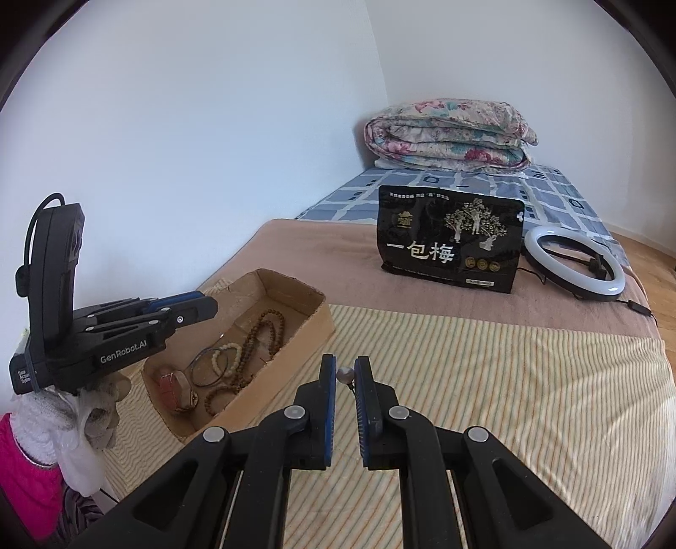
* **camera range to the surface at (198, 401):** 0.302 meters
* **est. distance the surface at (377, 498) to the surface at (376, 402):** 0.190 meters
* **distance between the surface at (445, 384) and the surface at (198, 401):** 0.324 meters
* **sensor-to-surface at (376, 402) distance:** 0.085 meters
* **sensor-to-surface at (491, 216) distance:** 0.323 meters
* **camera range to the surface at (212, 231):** 0.566 meters
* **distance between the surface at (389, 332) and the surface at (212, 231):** 0.482 meters
